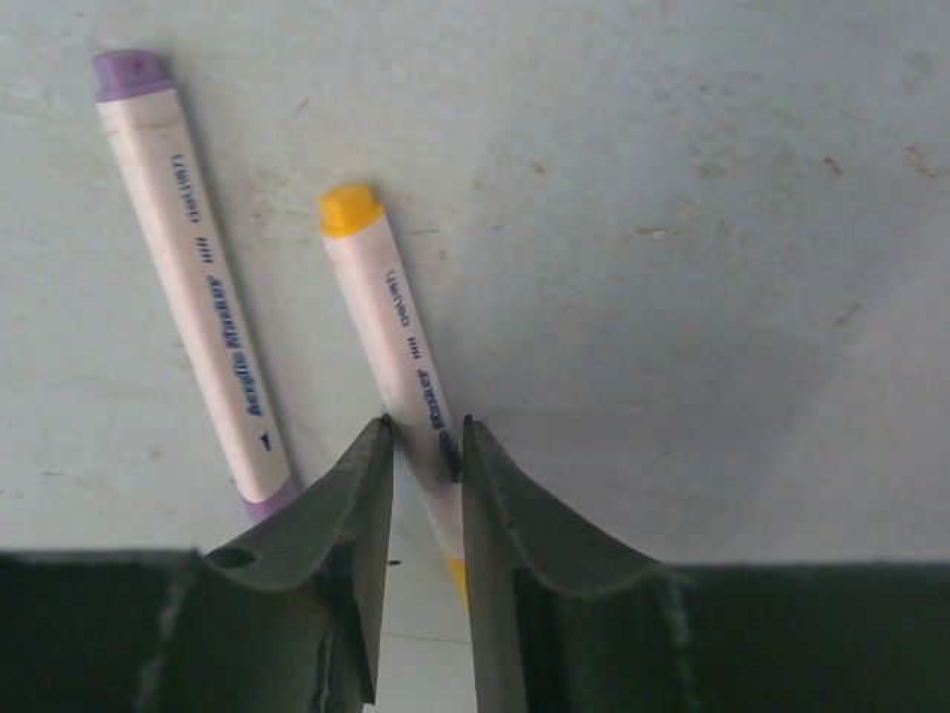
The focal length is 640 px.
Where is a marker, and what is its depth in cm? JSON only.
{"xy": [141, 112], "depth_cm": 10.5}
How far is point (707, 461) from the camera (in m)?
0.167
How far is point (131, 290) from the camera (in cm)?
13.0
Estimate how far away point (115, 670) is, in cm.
3.0
